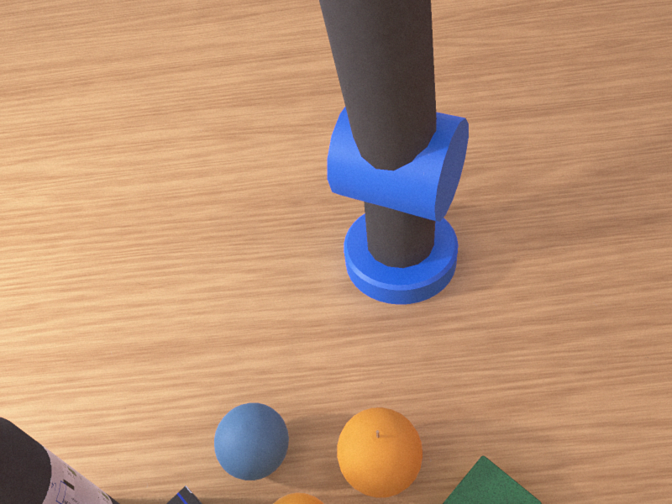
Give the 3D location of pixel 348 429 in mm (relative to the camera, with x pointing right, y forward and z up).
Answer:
(10, 483, -152)

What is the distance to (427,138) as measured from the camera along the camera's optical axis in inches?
18.94

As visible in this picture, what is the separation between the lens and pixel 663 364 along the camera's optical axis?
1.820ft

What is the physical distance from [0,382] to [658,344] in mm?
691

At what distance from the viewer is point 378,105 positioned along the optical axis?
16.90 inches

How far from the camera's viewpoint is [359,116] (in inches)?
17.80

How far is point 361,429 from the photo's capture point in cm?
47.4

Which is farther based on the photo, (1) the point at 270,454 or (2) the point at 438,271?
(2) the point at 438,271

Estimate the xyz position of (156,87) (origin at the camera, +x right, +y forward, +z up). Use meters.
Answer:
(-0.302, 0.952, 0.276)

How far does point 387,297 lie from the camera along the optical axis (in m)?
0.618

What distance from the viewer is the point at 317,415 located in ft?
1.823

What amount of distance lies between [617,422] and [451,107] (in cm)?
49.9

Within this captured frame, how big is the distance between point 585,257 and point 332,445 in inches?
13.99

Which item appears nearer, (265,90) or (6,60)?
(265,90)

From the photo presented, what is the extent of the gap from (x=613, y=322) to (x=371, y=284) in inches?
10.01

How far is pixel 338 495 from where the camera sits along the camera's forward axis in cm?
50.6

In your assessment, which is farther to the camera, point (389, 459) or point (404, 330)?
point (404, 330)
